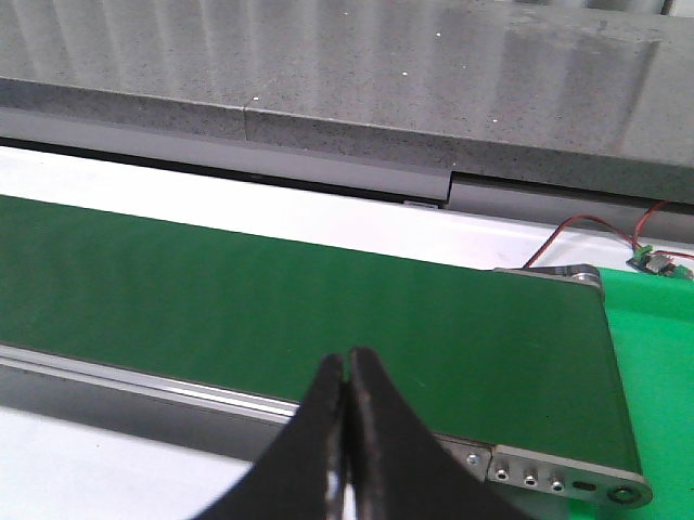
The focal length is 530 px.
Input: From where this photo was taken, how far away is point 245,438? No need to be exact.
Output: 34cm
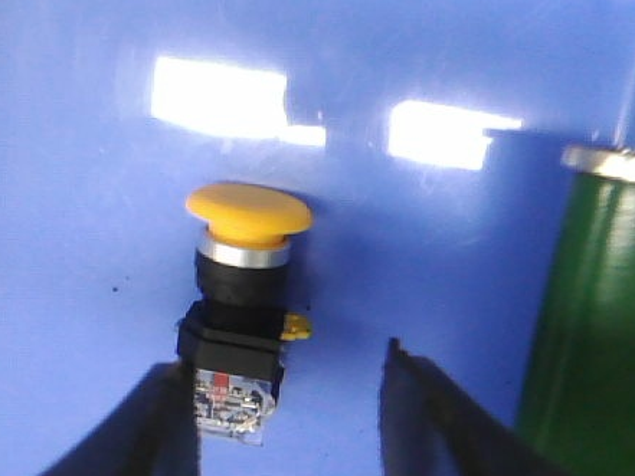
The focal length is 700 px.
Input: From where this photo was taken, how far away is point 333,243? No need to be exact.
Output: 23cm
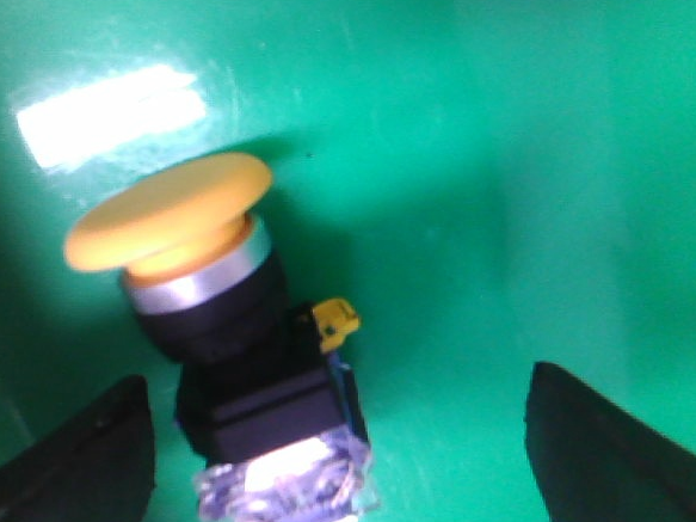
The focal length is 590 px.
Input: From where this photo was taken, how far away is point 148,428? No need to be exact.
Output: 11cm
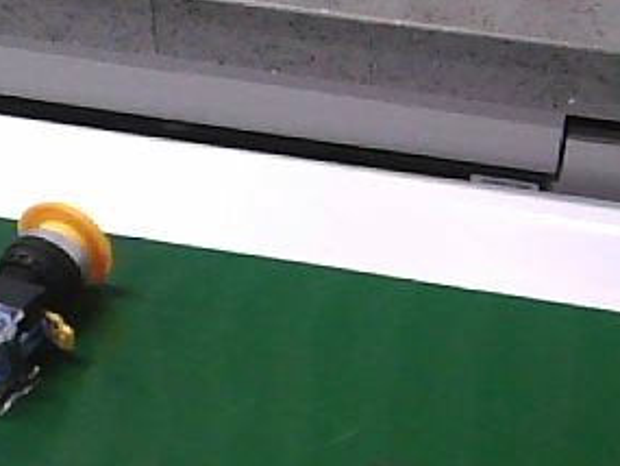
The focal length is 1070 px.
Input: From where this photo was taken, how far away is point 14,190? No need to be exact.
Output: 60cm
